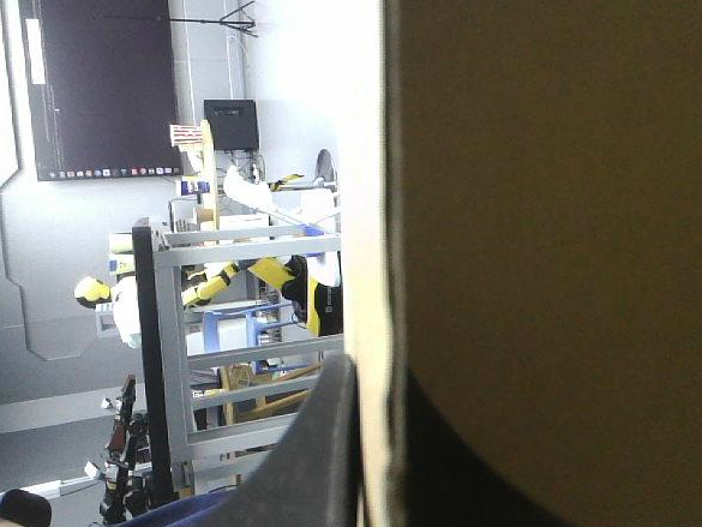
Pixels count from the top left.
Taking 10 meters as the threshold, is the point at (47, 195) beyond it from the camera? Nope
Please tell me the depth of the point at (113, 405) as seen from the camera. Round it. Approx. 2.5 meters
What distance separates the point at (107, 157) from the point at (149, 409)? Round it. Approx. 4.7 meters
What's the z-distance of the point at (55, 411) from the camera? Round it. Approx. 6.1 meters
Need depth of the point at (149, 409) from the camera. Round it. Approx. 1.7 meters
